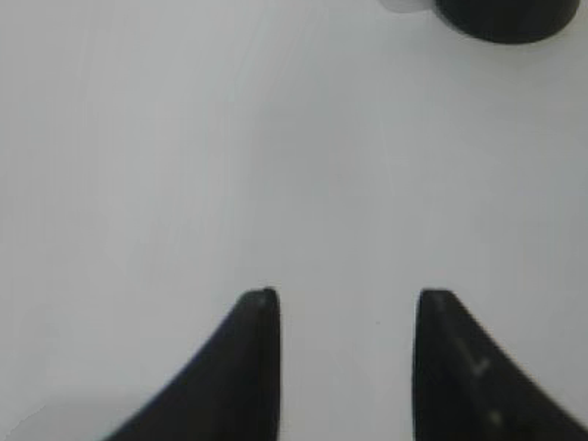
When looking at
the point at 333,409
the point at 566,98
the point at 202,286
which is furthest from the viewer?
the point at 566,98

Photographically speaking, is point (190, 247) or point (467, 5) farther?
point (467, 5)

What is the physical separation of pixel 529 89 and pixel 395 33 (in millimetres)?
89

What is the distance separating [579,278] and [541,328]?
1.33 inches

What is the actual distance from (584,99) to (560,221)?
9.0 cm

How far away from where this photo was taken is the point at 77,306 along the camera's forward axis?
1.091 ft

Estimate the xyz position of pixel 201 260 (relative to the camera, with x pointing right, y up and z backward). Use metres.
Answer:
(-0.043, -0.018, -0.344)

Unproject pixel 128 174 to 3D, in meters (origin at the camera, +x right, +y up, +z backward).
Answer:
(-0.084, 0.024, -0.375)

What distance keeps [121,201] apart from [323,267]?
107mm

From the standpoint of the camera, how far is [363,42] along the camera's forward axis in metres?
0.432

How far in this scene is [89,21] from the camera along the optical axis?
17.70 inches

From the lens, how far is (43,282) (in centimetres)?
34.0

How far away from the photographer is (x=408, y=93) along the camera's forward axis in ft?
1.327

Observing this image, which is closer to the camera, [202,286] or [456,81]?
[202,286]

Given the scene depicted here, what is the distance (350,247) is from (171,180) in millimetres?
99

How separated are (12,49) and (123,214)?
15.0cm

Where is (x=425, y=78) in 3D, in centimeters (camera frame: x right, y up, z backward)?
(7.6, 8.2, -41.1)

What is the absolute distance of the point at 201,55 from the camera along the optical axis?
0.428 metres

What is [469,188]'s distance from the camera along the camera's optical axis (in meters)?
0.363

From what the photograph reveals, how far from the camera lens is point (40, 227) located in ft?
1.176

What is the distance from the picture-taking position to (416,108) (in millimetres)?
397

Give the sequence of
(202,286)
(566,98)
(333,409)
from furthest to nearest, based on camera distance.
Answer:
(566,98) > (202,286) > (333,409)

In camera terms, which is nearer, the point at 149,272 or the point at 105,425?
the point at 105,425
